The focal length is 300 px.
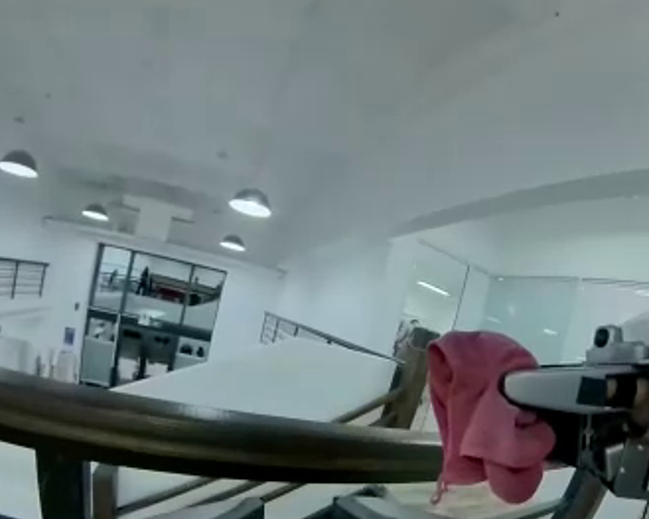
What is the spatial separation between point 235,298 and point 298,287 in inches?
93.62

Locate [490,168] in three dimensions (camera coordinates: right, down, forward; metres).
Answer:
(1.107, -0.660, 1.980)

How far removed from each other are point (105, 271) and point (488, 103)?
8615 mm

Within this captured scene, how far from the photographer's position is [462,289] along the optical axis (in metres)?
3.902

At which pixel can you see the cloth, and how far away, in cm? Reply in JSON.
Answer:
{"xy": [482, 415], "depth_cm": 17.6}

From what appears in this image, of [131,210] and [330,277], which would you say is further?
[131,210]

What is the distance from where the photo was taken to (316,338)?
4.248 m

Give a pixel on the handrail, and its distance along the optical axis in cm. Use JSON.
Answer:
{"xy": [64, 419], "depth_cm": 22.2}

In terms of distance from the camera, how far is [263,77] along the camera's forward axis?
349.9cm

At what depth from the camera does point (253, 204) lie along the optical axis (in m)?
3.700

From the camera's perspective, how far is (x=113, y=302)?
22.761 ft

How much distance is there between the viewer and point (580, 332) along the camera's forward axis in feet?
8.613

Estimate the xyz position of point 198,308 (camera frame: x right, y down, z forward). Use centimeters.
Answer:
(-342.3, 121.8, 765.0)

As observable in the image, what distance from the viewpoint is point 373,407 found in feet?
6.522

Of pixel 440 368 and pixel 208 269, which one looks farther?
pixel 208 269

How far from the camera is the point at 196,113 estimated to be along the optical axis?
13.721 feet

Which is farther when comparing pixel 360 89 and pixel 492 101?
pixel 360 89

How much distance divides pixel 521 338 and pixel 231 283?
673.2 centimetres

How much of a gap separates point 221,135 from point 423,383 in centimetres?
453.2
